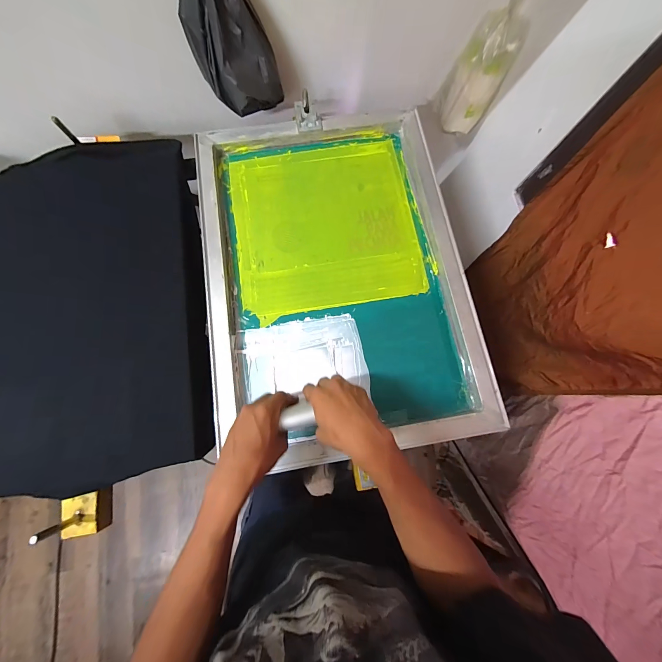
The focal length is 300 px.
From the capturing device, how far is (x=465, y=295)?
20.88 inches

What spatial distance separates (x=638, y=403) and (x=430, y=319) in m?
0.32

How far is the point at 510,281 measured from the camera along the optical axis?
75.3 centimetres

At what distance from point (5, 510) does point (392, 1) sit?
207.8cm

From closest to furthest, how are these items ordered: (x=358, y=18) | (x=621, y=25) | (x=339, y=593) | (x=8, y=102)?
(x=339, y=593) < (x=621, y=25) < (x=358, y=18) < (x=8, y=102)

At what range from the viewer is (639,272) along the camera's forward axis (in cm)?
44.9

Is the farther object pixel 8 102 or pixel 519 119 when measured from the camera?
pixel 8 102

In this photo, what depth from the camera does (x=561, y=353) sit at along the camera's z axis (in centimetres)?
61.6

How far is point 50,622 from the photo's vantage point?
3.770 ft

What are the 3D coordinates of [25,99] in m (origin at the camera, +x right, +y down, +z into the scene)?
(-1.134, -0.857, 1.104)

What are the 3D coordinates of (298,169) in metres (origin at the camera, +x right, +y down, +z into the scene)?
(-0.067, -0.332, 0.611)

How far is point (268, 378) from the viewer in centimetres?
51.6

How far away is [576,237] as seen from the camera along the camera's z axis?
0.55m

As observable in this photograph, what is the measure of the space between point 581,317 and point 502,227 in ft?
1.07

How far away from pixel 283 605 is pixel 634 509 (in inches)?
18.57

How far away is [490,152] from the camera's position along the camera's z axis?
77.5 cm

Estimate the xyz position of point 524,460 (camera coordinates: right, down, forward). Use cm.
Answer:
(42.3, 28.4, 65.2)

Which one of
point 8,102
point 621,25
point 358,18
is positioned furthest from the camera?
point 8,102

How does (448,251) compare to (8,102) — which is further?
(8,102)

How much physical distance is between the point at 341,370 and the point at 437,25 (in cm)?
74.6

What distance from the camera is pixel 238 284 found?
0.56 m

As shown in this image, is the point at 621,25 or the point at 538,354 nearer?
the point at 621,25

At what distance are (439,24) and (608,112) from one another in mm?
390
